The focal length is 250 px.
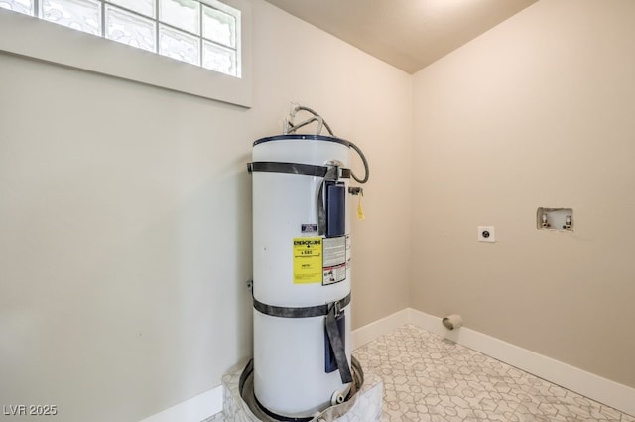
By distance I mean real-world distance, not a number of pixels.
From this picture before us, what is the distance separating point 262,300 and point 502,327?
153 cm

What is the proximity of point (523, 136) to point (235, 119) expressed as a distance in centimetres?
161

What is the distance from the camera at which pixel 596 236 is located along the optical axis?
4.03 ft

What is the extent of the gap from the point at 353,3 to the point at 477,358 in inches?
86.2

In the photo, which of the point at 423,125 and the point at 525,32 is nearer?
the point at 525,32

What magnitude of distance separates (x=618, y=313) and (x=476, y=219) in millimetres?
739

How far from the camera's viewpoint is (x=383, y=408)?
119cm

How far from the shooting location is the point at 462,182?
1.74m

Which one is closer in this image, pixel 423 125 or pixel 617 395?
pixel 617 395

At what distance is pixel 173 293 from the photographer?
1.06m

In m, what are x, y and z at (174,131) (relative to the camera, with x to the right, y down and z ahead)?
(-0.61, -0.34, 1.06)

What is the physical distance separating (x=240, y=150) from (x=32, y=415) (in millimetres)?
1198

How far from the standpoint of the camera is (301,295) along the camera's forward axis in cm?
90

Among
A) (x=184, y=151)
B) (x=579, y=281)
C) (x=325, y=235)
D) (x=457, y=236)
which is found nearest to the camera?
(x=325, y=235)

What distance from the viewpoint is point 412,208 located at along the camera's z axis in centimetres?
206

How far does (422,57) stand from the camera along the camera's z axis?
181 centimetres

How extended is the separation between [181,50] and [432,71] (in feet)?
5.59

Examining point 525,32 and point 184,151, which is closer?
point 184,151

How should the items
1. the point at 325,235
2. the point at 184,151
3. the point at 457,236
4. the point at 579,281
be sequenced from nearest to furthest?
1. the point at 325,235
2. the point at 184,151
3. the point at 579,281
4. the point at 457,236

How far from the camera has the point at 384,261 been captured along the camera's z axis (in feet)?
6.21

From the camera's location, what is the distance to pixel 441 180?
6.12 feet

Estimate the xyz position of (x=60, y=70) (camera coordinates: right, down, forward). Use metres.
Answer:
(-0.88, -0.48, 0.85)

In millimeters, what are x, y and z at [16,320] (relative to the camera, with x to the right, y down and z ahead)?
(-968, 351, 805)
